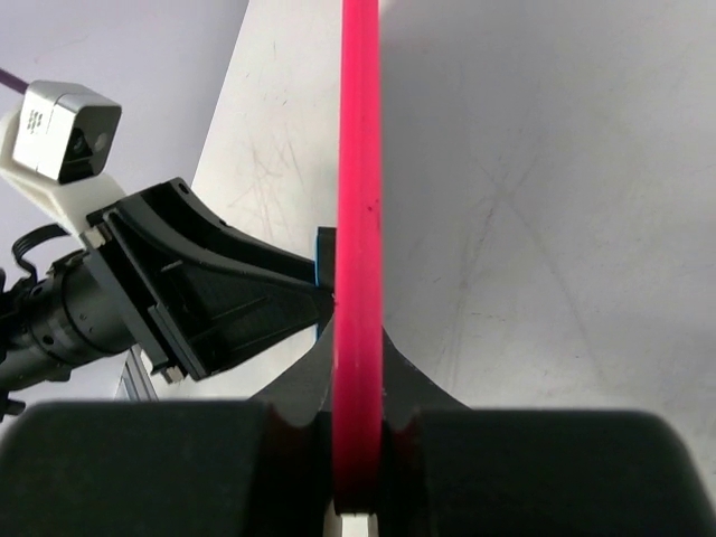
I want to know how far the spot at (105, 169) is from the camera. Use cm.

The camera is 70.0cm from the spot at (105, 169).

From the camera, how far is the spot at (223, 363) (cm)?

23.2cm, roughly.

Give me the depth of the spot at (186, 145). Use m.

Somewhere near 0.758m.

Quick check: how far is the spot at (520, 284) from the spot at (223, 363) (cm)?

Somewhere around 16.5cm.

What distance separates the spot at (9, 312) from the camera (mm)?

About 235mm from the camera.

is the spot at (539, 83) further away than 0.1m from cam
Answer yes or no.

yes

